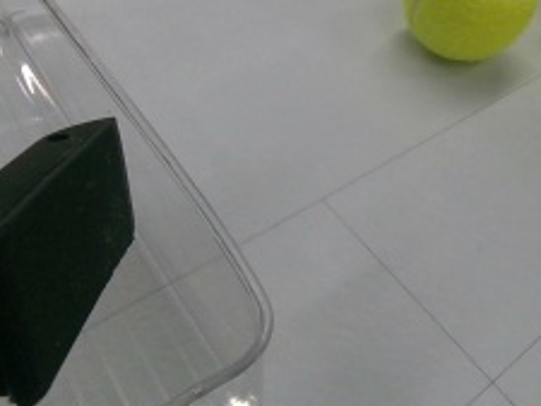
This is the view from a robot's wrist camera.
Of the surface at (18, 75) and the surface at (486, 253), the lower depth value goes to the surface at (486, 253).
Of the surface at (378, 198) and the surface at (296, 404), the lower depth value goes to the surface at (296, 404).
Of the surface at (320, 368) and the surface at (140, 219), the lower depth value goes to the surface at (320, 368).
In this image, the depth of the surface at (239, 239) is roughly 20cm.
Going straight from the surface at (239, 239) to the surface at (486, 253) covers 9cm.
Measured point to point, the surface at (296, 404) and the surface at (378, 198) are 9cm apart.
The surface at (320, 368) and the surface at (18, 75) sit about 20cm from each other.
